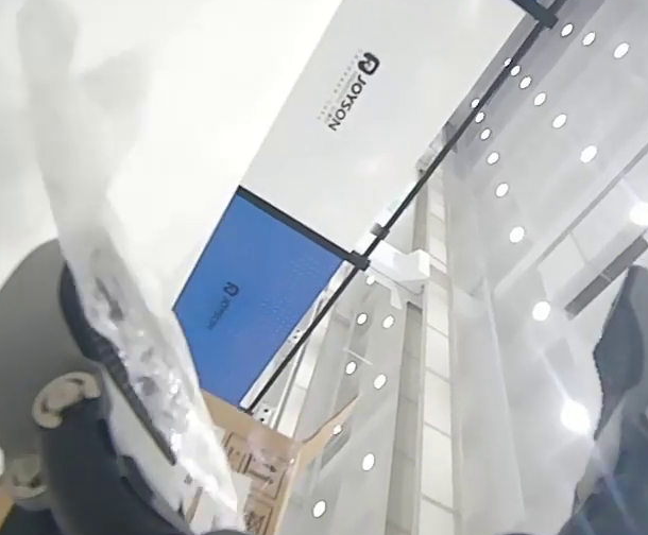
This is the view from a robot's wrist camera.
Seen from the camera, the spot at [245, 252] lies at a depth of 286.3 cm.
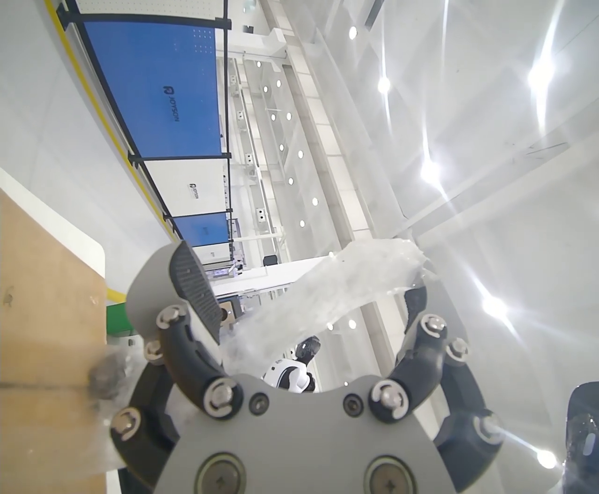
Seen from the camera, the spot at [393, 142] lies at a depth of 496.1 cm.
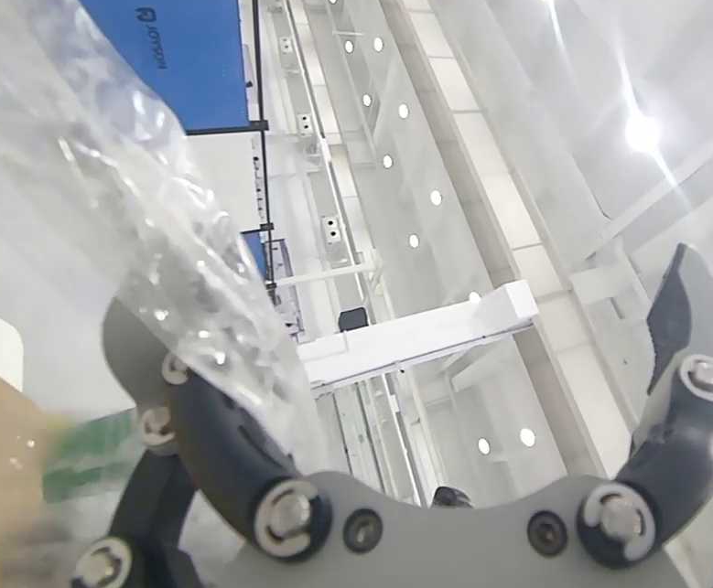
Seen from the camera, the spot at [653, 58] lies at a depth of 359.1 cm.
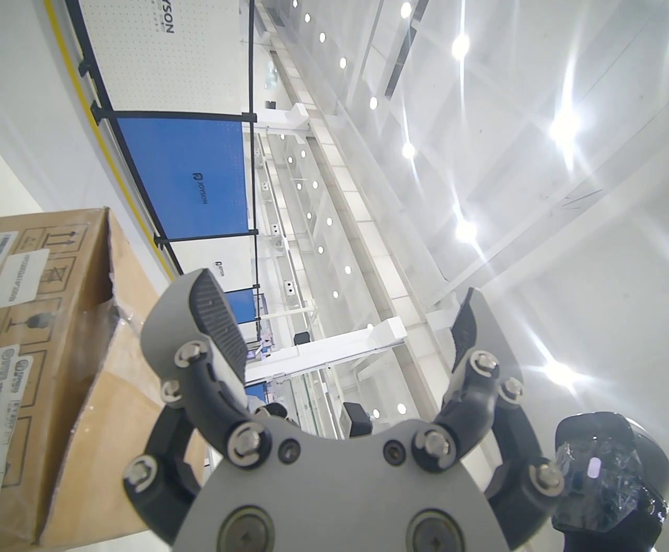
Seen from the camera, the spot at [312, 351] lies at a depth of 617.6 cm.
